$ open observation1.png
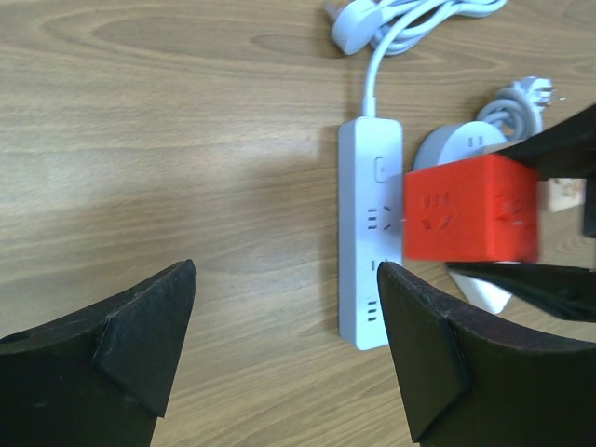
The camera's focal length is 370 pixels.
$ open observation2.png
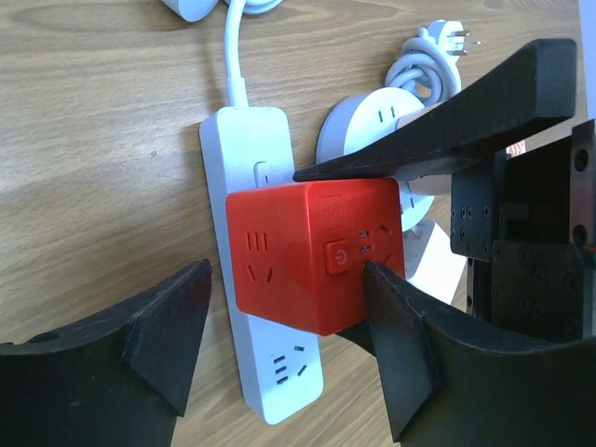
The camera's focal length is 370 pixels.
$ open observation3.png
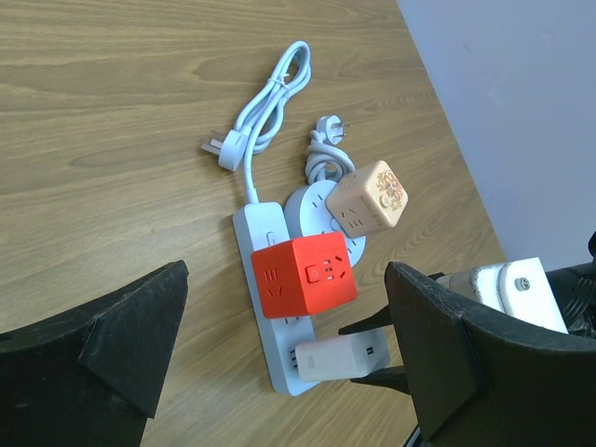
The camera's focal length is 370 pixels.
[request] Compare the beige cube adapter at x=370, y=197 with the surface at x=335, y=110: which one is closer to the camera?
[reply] The beige cube adapter at x=370, y=197 is nearer the lens.
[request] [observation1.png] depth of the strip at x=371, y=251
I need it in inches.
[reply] Close to 10.6 in.
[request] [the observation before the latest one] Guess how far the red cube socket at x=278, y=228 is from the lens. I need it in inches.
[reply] The depth is 5.7 in.
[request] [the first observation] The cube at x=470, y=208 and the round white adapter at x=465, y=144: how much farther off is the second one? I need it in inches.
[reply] Approximately 4.1 in.
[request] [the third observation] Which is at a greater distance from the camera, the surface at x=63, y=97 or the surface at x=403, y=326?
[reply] The surface at x=63, y=97 is the more distant one.
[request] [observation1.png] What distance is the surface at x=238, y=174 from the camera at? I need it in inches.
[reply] It's 9.8 in away.
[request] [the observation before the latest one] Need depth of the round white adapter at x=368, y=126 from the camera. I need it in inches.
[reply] I'd say 9.2 in.
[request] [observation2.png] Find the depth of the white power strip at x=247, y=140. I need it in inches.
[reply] I'd estimate 7.4 in.
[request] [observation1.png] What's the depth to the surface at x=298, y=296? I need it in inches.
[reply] The camera is 10.9 in from the surface at x=298, y=296.
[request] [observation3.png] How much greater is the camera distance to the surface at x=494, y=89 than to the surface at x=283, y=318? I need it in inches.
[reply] It's 15.0 in farther away.
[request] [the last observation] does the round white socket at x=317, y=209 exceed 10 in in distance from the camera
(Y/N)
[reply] Y
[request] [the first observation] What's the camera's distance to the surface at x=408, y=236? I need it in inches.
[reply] The camera is 9.3 in from the surface at x=408, y=236.
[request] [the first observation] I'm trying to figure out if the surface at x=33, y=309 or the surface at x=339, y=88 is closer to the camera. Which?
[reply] The surface at x=33, y=309 is closer to the camera.
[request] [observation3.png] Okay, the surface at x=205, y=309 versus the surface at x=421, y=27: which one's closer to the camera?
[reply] The surface at x=205, y=309 is nearer the lens.
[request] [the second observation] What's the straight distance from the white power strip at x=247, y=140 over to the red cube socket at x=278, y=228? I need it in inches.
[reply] About 2.6 in.
